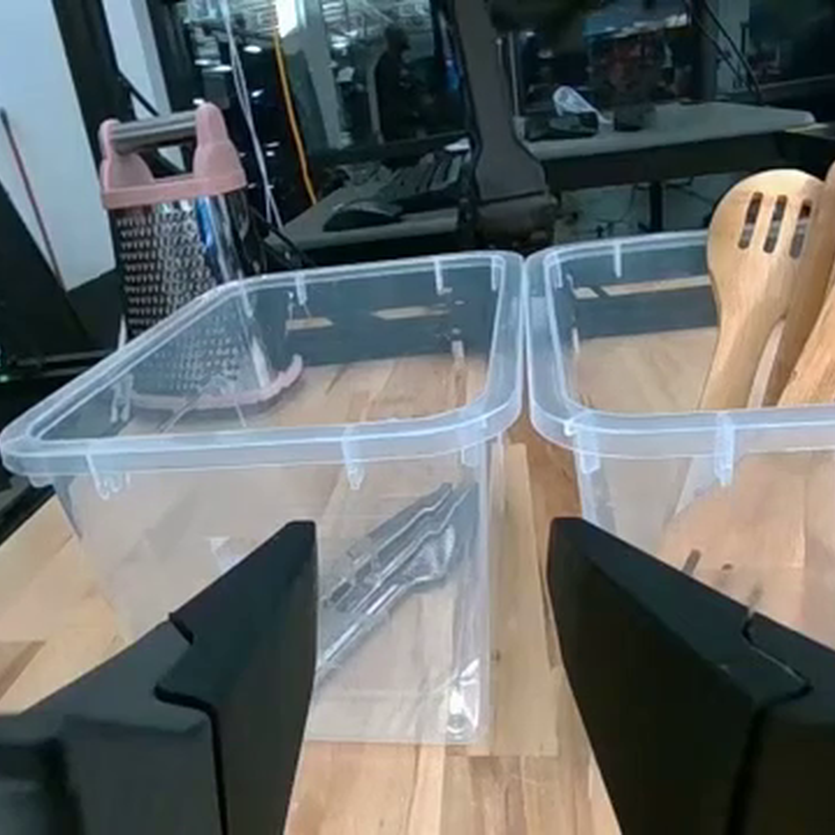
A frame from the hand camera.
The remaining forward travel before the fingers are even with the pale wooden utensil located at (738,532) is 85mm.
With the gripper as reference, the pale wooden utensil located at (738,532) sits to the right.
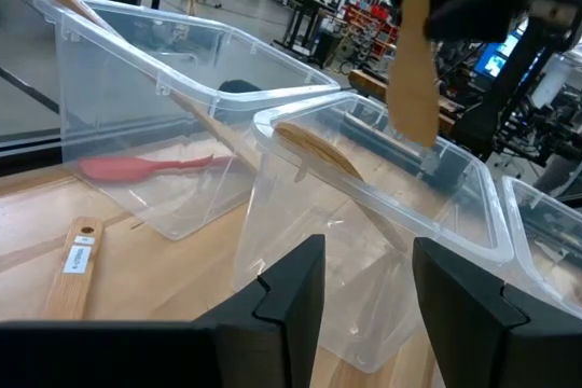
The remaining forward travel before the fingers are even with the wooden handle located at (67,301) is 98mm.
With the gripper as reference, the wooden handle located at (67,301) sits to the left.
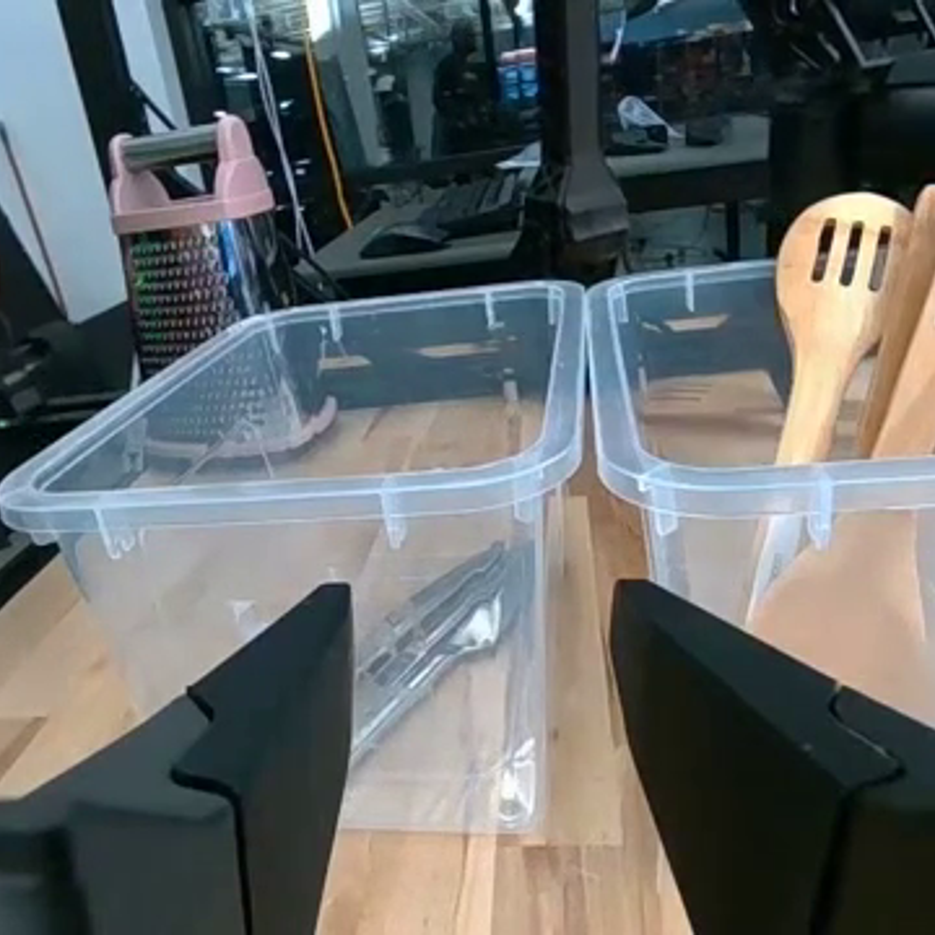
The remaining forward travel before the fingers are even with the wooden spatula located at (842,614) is 85mm.
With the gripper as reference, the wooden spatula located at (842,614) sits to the right.
